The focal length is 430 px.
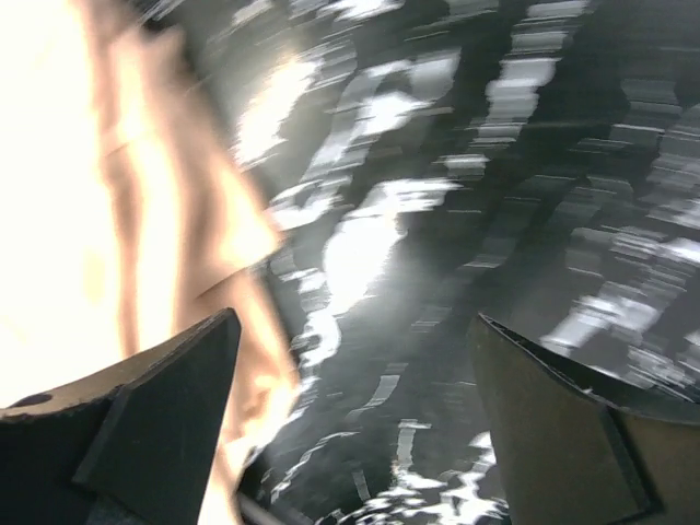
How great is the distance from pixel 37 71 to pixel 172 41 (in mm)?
61

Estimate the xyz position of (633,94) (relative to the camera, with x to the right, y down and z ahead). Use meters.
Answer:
(0.120, -0.074, 0.182)

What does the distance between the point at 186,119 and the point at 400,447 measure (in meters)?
0.22

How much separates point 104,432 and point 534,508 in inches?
3.49

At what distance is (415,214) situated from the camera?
21.8cm

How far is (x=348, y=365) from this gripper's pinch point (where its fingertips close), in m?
0.11

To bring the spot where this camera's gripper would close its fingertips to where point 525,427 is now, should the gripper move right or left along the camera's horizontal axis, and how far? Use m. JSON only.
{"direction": "right", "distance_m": 0.041}

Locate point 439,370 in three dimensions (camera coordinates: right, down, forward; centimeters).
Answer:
(4.8, 5.8, 24.3)

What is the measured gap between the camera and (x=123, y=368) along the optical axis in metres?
0.09

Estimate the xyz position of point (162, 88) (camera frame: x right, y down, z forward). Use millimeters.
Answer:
(-92, -86, 204)

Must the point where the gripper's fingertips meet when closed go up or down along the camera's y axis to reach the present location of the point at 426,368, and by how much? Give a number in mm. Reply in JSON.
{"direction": "down", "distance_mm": 38}

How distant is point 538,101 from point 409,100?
2.28 inches

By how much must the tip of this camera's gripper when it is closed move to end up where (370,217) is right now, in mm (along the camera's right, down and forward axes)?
(10, -45, 74)

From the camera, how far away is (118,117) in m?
0.19

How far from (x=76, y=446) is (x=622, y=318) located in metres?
0.23

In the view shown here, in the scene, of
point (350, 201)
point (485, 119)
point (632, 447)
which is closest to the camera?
point (632, 447)

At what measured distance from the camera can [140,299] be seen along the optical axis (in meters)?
0.21

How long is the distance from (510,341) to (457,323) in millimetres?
122

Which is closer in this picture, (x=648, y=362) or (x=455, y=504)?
(x=648, y=362)

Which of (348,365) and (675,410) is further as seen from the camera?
(348,365)

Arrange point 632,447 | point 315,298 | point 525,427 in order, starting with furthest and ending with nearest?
point 315,298 > point 525,427 > point 632,447

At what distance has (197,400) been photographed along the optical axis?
0.11 metres

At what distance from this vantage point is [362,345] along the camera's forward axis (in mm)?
248

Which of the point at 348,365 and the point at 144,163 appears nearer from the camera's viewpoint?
the point at 144,163

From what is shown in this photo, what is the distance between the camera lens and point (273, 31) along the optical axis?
204 mm

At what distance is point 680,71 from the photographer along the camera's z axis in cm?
17.6

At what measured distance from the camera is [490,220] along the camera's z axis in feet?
0.69
